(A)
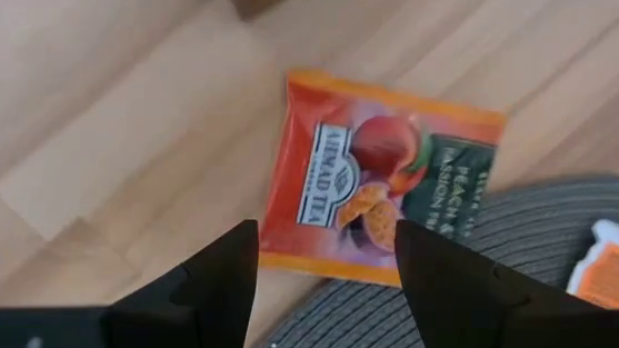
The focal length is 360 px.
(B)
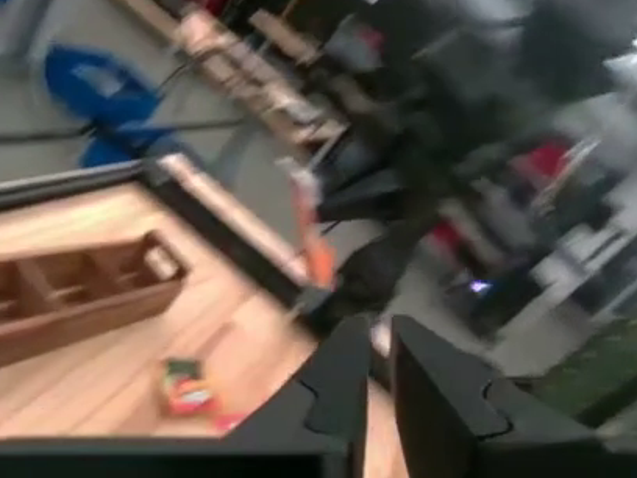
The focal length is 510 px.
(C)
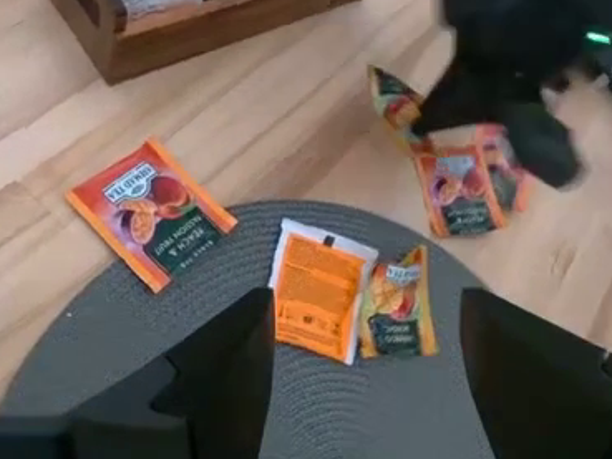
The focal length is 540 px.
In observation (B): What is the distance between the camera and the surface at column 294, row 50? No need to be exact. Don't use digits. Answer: Four thousand seven hundred eight millimetres
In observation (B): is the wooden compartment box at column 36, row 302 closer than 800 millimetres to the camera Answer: Yes
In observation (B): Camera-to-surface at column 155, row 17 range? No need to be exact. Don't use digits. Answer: Two thousand eighty-nine millimetres
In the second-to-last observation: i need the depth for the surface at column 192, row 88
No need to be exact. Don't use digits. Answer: Four thousand ten millimetres
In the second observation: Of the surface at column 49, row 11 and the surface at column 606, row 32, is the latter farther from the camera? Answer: No
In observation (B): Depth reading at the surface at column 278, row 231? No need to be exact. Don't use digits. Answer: Three thousand two hundred thirty-eight millimetres
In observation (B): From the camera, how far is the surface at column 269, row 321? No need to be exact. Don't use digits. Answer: Seven hundred eight millimetres
